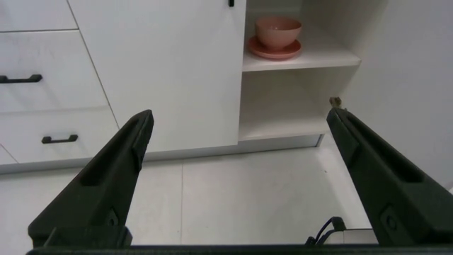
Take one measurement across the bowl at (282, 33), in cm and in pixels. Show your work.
True size ≈ 12.9 cm
Opposite edges: (255, 33), (299, 33)
Size in pixels = 299 - 255 = 44 px
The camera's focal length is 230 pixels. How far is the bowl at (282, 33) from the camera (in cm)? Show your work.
Distance = focal length × true size / size in pixels = 230 × 12.9 / 44 = 67.4 cm
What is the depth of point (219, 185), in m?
0.835
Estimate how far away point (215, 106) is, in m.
0.716
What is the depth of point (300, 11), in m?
1.026
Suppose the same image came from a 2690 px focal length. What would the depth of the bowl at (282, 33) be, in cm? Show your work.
Distance = focal length × true size / size in pixels = 2690 × 12.9 / 44 = 788.7 cm
